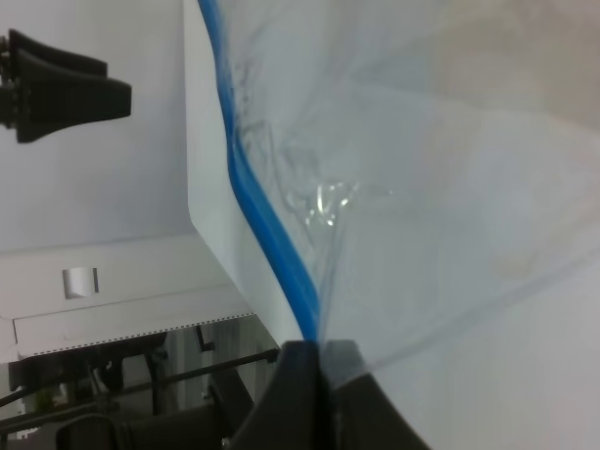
please estimate depth for pixel x=19, y=346
Roughly 130.4 cm.
Estimate the real-world distance between pixel x=124, y=177 and pixel x=552, y=97.
Straight line: 69.1 cm.
Say which is more distant from the camera: pixel x=480, y=269 or pixel x=554, y=63.
Pixel x=480, y=269 sits farther back.
How far are pixel x=467, y=97 and pixel x=19, y=346 from each other?
About 126.6 cm, straight-line.
Estimate, in the real 3D scene, the distance from pixel x=525, y=444 to pixel x=554, y=63.
I get 17.5 cm.
Is distance camera to pixel x=467, y=97 smaller than 70 cm? (Y/N)
Y
